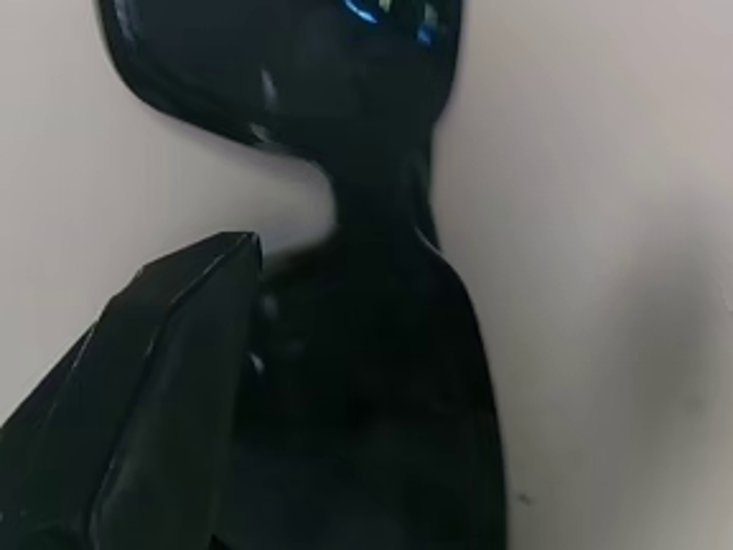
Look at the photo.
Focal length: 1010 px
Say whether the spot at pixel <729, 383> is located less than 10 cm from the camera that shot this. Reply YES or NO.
NO
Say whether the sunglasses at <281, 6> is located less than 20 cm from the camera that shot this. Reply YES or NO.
YES
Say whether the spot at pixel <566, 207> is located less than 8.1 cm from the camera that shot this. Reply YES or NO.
NO
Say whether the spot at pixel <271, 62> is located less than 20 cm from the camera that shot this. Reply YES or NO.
YES
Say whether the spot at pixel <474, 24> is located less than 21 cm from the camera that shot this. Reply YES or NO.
YES
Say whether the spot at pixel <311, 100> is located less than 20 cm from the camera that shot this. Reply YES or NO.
YES
